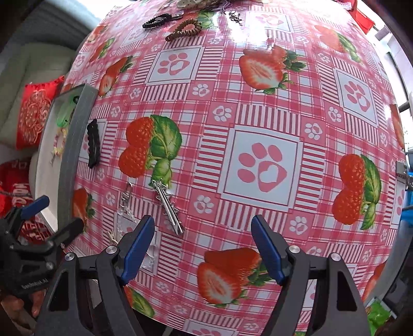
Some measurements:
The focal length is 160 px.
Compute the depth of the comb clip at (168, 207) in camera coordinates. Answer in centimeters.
Its depth is about 16 cm.

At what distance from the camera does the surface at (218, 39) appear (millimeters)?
Looks like 161 mm.

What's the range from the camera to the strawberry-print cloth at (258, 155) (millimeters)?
Approximately 142 mm.

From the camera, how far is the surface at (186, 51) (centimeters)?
About 17 cm from the camera.

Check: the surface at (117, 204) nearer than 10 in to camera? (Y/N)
Y

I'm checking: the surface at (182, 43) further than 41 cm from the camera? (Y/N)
N

